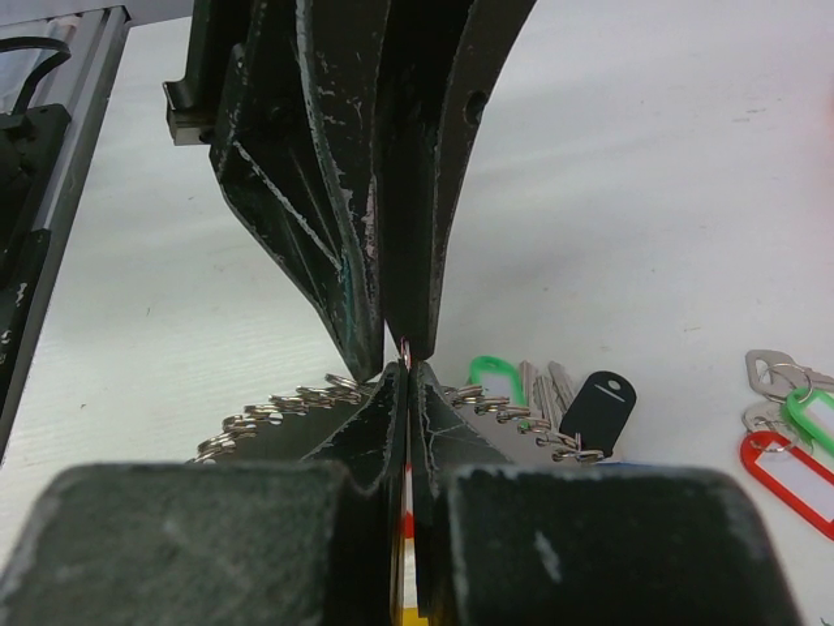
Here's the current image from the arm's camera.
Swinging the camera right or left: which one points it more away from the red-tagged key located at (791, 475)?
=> Left.
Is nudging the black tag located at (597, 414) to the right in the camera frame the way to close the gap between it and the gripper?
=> No.
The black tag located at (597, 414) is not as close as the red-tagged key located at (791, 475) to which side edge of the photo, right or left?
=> Right.
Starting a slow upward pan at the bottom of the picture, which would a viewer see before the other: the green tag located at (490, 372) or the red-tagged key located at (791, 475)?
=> The red-tagged key.
